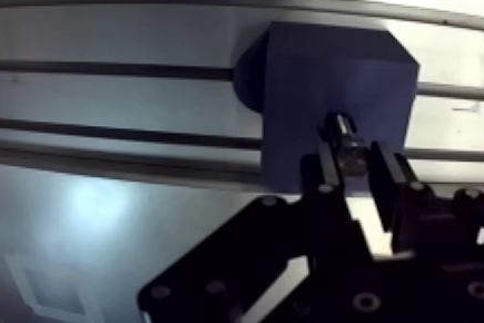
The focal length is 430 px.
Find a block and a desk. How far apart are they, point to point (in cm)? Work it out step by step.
Block: at (308, 82), depth ~ 20.5 cm
Desk: at (87, 28), depth ~ 26.4 cm
Gap in the image plane ~ 15.0 cm
Depth gap = 26.4 - 20.5 = 5.9 cm
Total distance = sqrt(gap in the image plane**2 + depth gap**2) = sqrt(15.0**2 + 5.9**2) = 16.1 cm
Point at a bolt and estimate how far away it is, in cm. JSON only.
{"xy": [344, 140], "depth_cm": 18.5}
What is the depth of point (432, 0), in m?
0.251
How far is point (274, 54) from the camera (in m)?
0.203
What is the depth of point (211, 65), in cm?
27.4
